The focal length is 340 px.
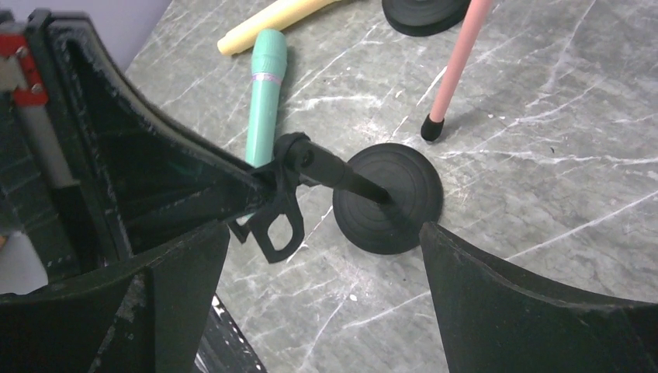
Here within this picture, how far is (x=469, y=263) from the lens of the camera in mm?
92

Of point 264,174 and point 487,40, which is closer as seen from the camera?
point 264,174

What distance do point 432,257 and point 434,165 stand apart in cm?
22.4

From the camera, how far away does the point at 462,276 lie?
9.7cm

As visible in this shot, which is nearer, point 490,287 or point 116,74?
point 490,287

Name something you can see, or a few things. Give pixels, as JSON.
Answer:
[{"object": "clip", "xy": [275, 225]}]

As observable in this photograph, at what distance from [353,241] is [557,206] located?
189 mm

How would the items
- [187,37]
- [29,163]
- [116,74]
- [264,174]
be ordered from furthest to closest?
[187,37], [264,174], [116,74], [29,163]

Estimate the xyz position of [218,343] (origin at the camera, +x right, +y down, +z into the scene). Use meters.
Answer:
(-0.143, 0.194, 0.409)

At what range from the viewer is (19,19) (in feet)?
1.667

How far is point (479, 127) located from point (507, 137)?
0.028m

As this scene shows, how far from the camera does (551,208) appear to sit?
0.289 metres

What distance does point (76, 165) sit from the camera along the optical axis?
11.7cm

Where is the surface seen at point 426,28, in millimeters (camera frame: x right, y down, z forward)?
(99, -169, 362)

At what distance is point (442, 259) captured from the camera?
11.6 cm

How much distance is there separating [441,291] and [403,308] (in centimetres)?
22.5

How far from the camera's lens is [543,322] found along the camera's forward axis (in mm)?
59

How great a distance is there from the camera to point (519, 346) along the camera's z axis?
0.067 meters
